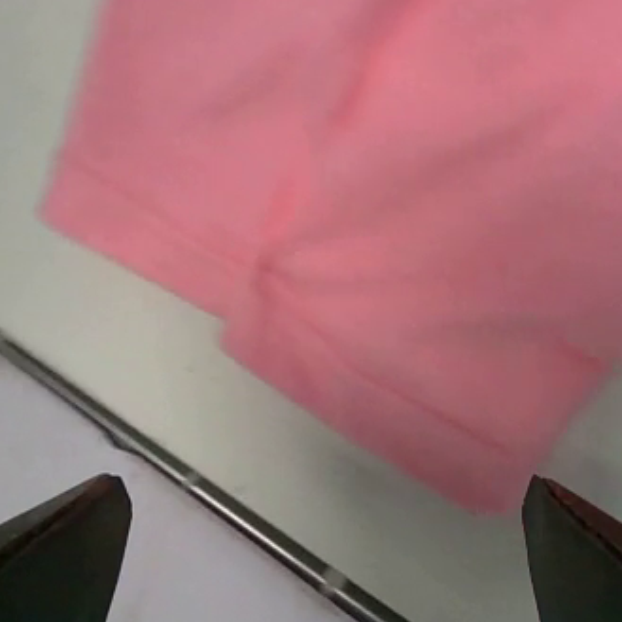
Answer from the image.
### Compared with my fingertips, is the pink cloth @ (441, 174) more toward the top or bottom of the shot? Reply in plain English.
The pink cloth @ (441, 174) is nearer the top of the shot than the fingertips.

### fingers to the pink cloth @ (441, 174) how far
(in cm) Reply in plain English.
From the fingertips, the distance to the pink cloth comes to 9.9 cm.

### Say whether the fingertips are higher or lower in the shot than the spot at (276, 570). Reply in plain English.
The fingertips are higher in the shot.

